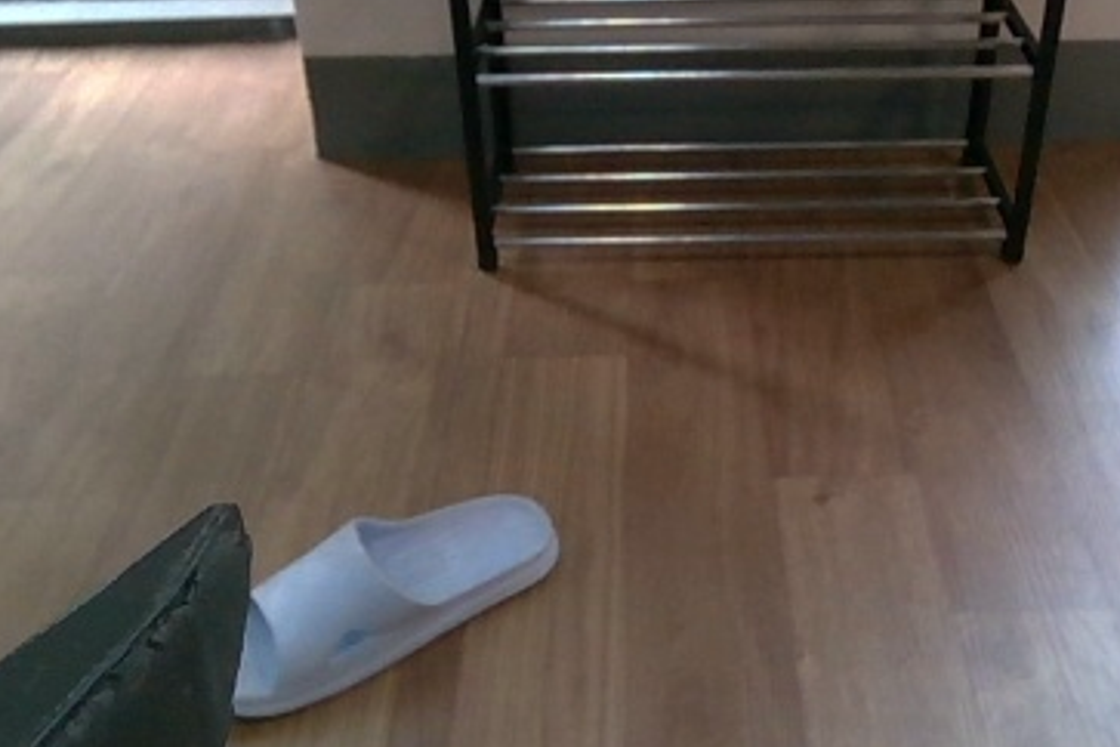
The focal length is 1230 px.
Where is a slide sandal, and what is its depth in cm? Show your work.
Location: (384, 584)
Opposite edges: (343, 529), (412, 650)
Apparent span = sqrt((412 - 343)^2 + (650 - 529)^2) = 139 px
Real span ≈ 8.2 cm
Distance = focal length * real span / apparent span = 1230 * 8.2 / 139 = 72.6 cm
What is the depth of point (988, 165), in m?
1.225
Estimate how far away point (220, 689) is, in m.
0.092
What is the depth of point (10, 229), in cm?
117.5
